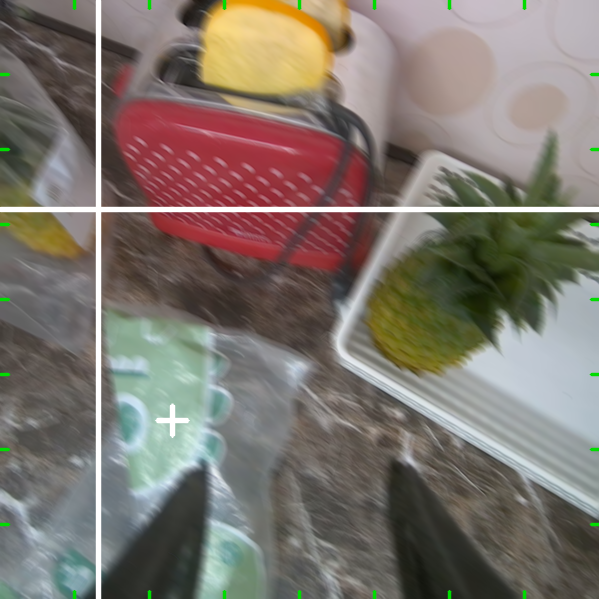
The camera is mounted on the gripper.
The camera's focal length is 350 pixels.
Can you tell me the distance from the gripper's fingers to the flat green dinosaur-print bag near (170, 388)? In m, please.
0.216 metres

